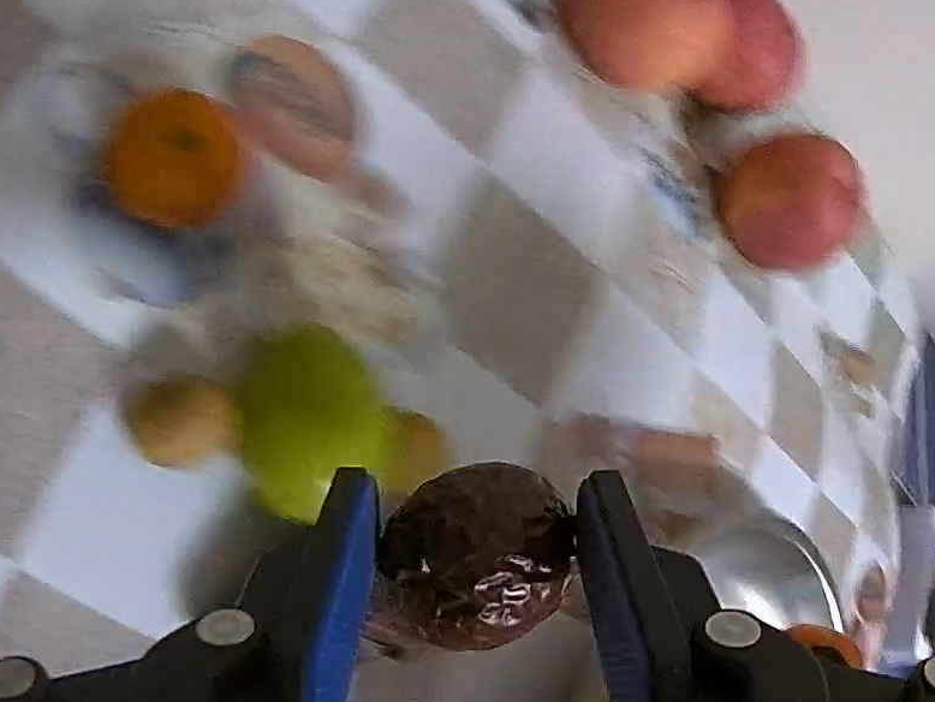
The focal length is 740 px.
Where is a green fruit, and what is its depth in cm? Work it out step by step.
Location: (311, 405)
Edge pixels: (241, 450), (377, 391)
Size in the image = √((377 - 241)² + (450 - 391)²) = 148 px
Physical size ≈ 3.8 cm
Depth = focal length × physical size / size in the image = 740 × 3.8 / 148 = 19.0 cm
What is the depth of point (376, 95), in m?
0.243
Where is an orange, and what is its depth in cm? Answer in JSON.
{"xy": [171, 161], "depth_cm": 16.9}
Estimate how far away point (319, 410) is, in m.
0.176
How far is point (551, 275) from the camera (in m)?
0.277
